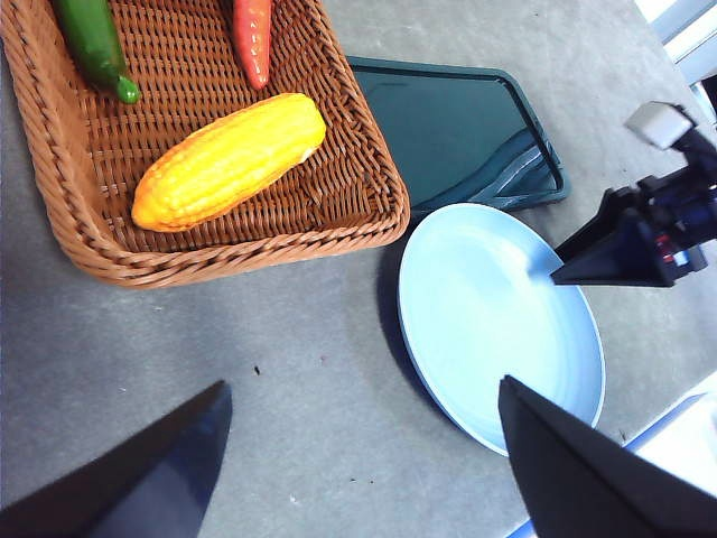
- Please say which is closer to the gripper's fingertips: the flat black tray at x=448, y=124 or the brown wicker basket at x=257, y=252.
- The brown wicker basket.
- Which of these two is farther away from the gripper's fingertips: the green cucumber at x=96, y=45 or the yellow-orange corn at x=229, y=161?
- The green cucumber.
